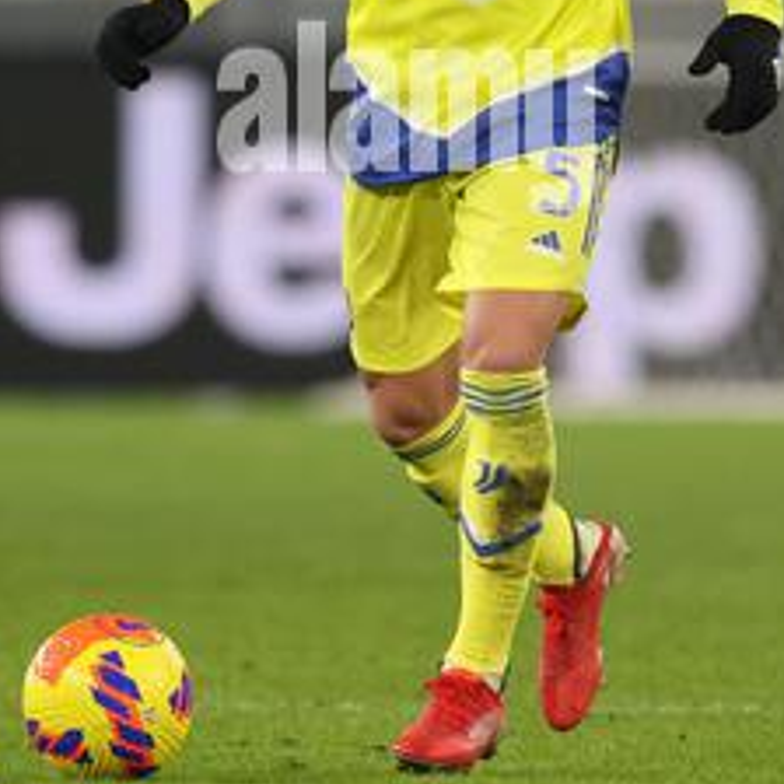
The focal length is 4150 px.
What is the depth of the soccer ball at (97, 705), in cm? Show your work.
Endpoints: (20, 696), (193, 696)
True size ≈ 24.6 cm
Apparent size = 193 − 20 = 173 px
Distance = focal length × true size ÷ apparent size = 4150 × 24.6 ÷ 173 = 590.1 cm
